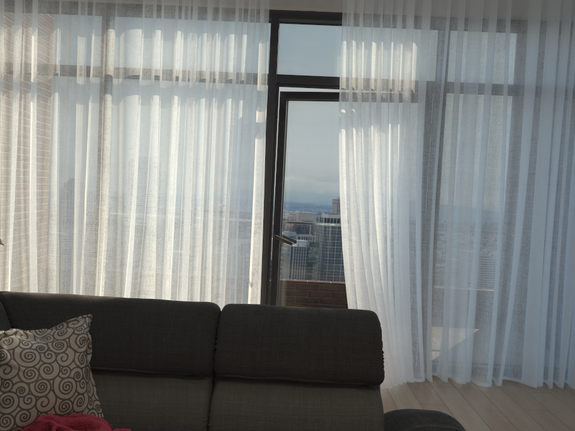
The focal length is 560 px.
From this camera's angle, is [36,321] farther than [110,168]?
No

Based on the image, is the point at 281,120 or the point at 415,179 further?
the point at 281,120

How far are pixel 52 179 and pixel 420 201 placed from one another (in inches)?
98.9

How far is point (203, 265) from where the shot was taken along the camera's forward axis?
3784 mm

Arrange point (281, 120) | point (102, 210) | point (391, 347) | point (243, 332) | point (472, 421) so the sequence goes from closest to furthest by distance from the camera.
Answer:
point (243, 332) < point (472, 421) < point (391, 347) < point (102, 210) < point (281, 120)

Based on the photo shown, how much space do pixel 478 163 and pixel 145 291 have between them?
2415mm

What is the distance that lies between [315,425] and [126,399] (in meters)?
0.70

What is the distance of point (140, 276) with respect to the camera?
3831 millimetres

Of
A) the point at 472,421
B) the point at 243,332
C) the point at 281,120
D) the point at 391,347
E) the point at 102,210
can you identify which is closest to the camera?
the point at 243,332

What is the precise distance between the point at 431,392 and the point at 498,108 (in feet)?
6.24

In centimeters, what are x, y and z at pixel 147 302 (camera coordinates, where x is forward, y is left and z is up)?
(226, 57, -36)

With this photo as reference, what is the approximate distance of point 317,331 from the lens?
2170 millimetres

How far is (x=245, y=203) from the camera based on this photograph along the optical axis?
3723mm

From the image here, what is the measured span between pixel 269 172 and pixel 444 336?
64.2 inches

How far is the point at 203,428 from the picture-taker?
79.7 inches

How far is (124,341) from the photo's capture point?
2111mm

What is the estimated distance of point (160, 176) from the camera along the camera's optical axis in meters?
3.69

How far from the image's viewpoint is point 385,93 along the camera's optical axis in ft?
12.0

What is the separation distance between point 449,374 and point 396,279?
32.0 inches

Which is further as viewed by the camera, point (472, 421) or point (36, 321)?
point (472, 421)

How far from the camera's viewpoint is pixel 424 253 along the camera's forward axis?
3.76 meters

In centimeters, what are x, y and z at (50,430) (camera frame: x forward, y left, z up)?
(174, 74, -68)

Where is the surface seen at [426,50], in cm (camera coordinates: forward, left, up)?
(364, -90, 107)
